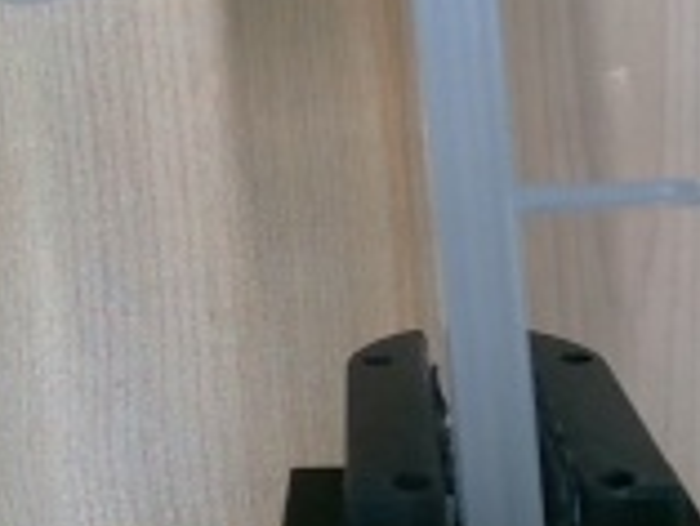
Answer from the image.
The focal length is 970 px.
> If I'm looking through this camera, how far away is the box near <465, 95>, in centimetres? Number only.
6.0
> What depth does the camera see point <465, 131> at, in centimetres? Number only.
6.0
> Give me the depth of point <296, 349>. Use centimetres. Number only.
16.2
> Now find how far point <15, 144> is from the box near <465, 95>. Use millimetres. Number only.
119
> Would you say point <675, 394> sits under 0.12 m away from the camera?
nope
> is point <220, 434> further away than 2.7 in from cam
yep
